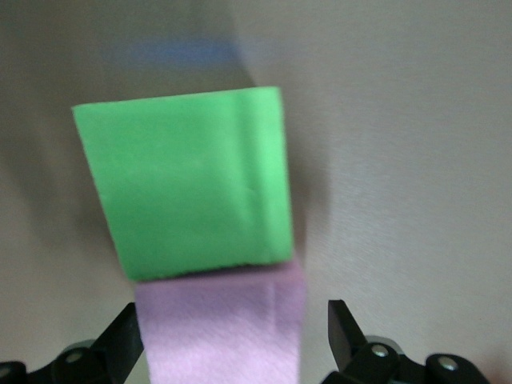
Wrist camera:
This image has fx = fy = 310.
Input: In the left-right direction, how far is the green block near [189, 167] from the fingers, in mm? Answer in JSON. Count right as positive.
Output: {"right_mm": -11}
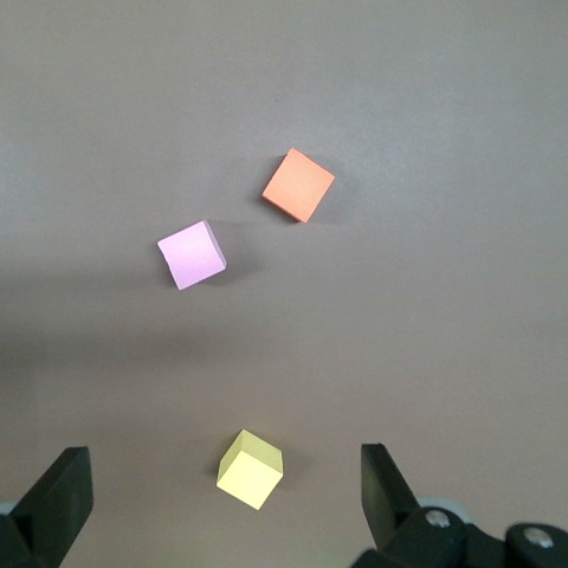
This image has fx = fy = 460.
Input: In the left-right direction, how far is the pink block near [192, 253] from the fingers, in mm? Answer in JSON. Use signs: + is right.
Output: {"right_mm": -60}
